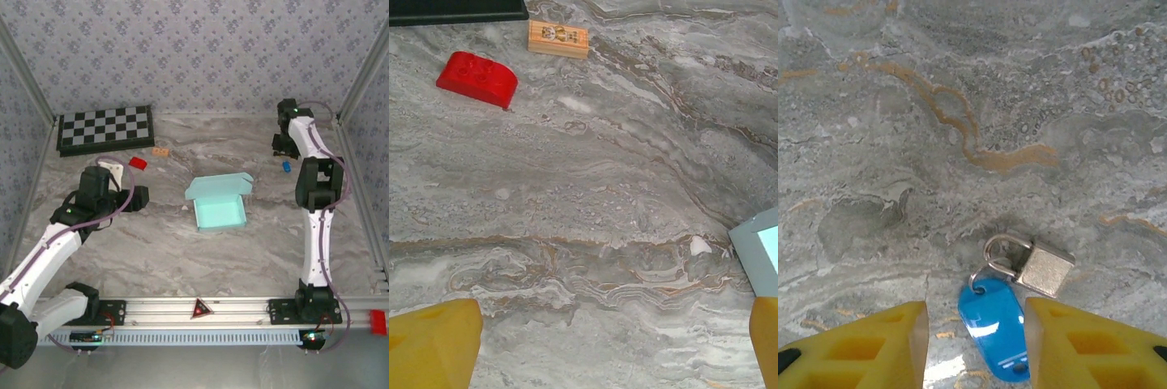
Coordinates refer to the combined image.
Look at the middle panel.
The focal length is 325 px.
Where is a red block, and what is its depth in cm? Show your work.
Location: (477, 77)
Edges: (472, 97), (485, 58)
Span in pixels = √((485 - 472)² + (97 - 58)²) = 41 px
Physical span ≈ 3.6 cm
Distance = focal length · physical span / span in pixels = 325 · 3.6 / 41 = 28.5 cm
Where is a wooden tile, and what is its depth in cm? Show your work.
Location: (558, 40)
Edges: (528, 35), (588, 44)
Span in pixels = √((588 - 528)² + (44 - 35)²) = 61 px
Physical span ≈ 6.0 cm
Distance = focal length · physical span / span in pixels = 325 · 6.0 / 61 = 32.0 cm
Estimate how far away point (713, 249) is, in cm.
30.1
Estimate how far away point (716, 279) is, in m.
0.291
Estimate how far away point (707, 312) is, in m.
0.277
